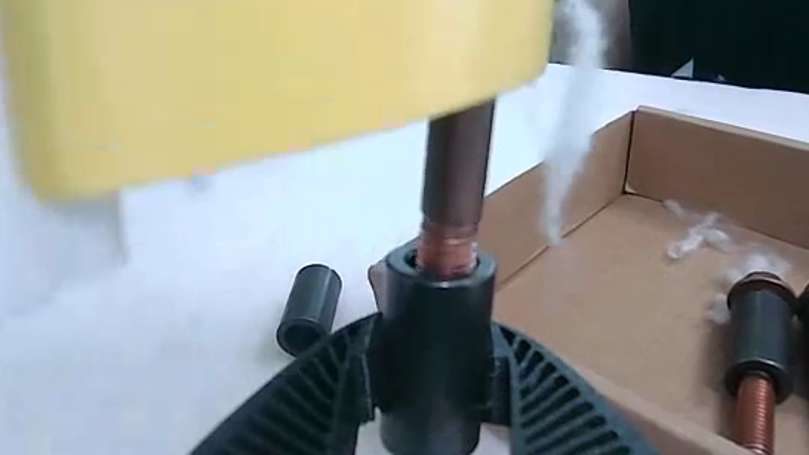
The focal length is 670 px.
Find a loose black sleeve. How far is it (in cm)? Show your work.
Location: (308, 310)
Endpoints: (285, 303), (333, 319)
Apparent size = sqrt((333 - 285)^2 + (319 - 303)^2) = 51 px
Real size: about 1.7 cm
Distance from the camera = focal length * real size / apparent size = 670 * 1.7 / 51 = 22.3 cm
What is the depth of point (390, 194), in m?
0.340
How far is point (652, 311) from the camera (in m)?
0.239
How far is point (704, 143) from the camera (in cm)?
27.5
